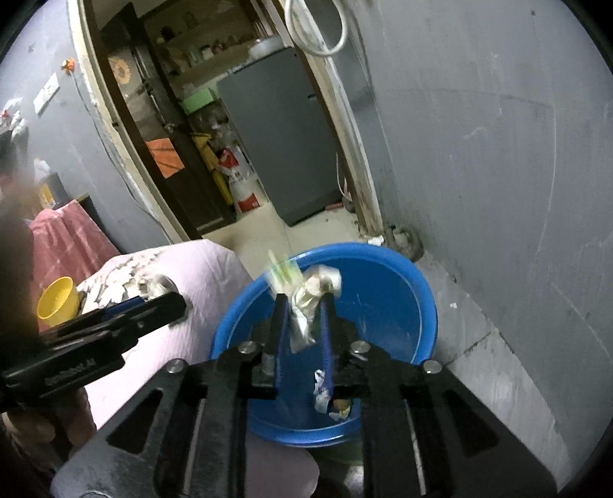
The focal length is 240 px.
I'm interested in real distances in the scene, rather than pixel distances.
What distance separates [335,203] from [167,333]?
1141 millimetres

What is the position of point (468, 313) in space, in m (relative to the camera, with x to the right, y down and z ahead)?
(0.497, 0.209, 0.548)

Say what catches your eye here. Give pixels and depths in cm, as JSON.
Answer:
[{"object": "tub", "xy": [422, 307], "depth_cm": 20.8}, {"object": "silvery wrapper wad", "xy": [307, 307], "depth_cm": 11.9}]

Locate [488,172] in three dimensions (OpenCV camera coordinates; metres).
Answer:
(0.372, -0.142, 0.343)

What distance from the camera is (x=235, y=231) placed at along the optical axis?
5.082 feet

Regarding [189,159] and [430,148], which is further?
[189,159]

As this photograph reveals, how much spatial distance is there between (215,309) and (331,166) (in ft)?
3.292

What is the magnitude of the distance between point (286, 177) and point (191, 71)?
1.393 meters

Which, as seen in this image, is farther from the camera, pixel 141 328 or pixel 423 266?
pixel 423 266

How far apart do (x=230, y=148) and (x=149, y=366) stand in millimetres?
1603

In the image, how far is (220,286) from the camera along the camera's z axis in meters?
0.351

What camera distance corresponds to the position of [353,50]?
1.787 feet

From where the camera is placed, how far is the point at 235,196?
64.91 inches

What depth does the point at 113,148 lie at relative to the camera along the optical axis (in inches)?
22.21

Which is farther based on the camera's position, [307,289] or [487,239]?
[487,239]

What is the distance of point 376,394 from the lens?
0.055 m

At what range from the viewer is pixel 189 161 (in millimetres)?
1374

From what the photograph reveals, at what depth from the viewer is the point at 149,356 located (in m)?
0.206
